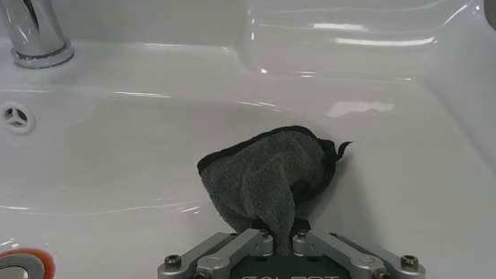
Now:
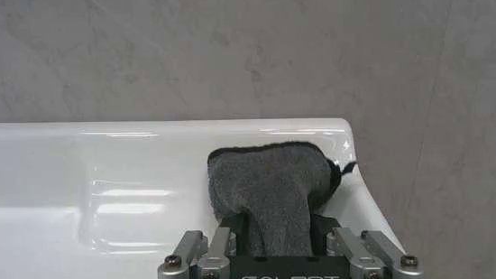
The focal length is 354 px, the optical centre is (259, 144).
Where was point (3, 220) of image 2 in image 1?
[174, 53]
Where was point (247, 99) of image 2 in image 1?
out of view
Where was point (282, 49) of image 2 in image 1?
out of view
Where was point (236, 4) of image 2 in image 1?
out of view
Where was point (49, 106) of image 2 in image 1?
out of view
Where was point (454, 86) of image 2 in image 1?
out of view
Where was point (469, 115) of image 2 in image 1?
out of view
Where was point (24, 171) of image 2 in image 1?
[192, 10]
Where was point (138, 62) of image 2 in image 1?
out of view
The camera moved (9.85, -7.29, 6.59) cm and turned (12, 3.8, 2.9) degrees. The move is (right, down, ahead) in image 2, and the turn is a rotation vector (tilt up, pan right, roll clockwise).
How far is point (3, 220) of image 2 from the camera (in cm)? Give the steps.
In image 1: (174, 53)
Lens distortion: small
Without the rotation = (174, 53) rotated by (-12, -3.8, -2.9) degrees = (149, 133)
Parallax in x = 149 - 3 = 146 px
Pixels from centre = 149 - 259 = -110 px
Depth = (focal length * move right - pixels from centre * move ahead) / parallax = (354 * 9.85 - (-110) * 6.59) / 146 = (3486.9 - (-724.9)) / 146 = 4211.8 / 146 = 28.8 cm
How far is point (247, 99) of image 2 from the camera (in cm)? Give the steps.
In image 1: out of view, so can't triangulate
Depth by eye ≈ 29.8 cm
